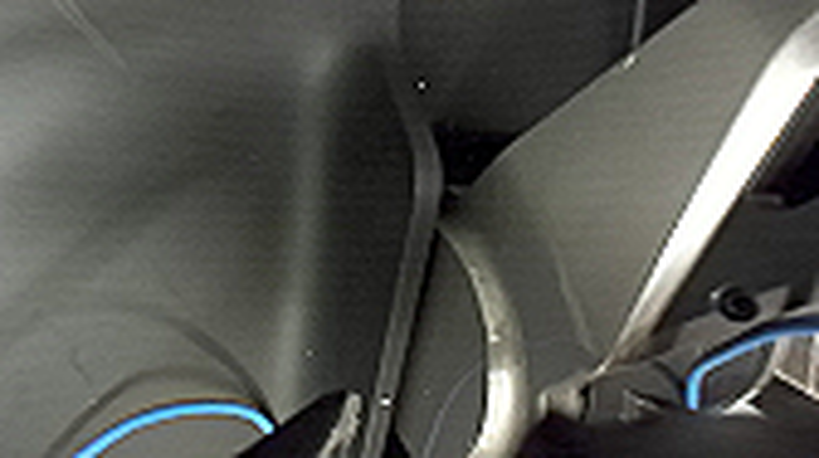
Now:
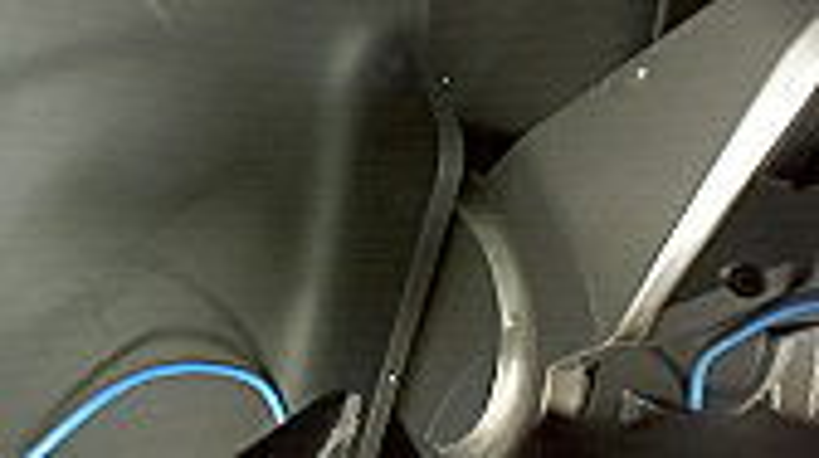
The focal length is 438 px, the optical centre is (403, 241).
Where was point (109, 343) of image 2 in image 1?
[90, 392]
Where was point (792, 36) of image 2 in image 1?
[780, 35]
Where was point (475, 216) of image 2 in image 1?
[456, 235]
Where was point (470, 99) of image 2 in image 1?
[448, 98]
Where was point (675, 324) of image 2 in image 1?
[668, 346]
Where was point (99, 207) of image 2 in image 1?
[63, 253]
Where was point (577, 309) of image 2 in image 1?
[568, 329]
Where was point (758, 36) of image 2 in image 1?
[744, 36]
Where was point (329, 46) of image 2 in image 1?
[292, 61]
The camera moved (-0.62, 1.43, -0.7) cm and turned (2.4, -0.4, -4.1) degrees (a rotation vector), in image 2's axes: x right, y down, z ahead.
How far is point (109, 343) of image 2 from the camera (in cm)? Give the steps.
Match in image 1: (90, 392)
Lens distortion: small
Corrected for the turn = (90, 392) rotated by (-2.4, 0.4, 4.1) degrees = (79, 389)
Parallax in y = 389 - 343 = 46 px
Pixels from centre = 389 - 241 = 148 px
Depth = (focal length * move down - pixels from centre * move ahead) / parallax = (438 * 1.43 - 148 * (-0.7)) / 46 = (626.34 - (-103.6)) / 46 = 729.94 / 46 = 15.9 cm
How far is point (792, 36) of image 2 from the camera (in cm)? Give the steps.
Match in image 1: (780, 35)
Lens distortion: small
Corrected for the turn = (780, 35) rotated by (-2.4, 0.4, 4.1) degrees = (792, 83)
Parallax in y = 83 - 36 = 47 px
Pixels from centre = 83 - 241 = -158 px
Depth = (focal length * move down - pixels from centre * move ahead) / parallax = (438 * 1.43 - (-158) * (-0.7)) / 47 = (626.34 - 110.6) / 47 = 515.74 / 47 = 11.0 cm
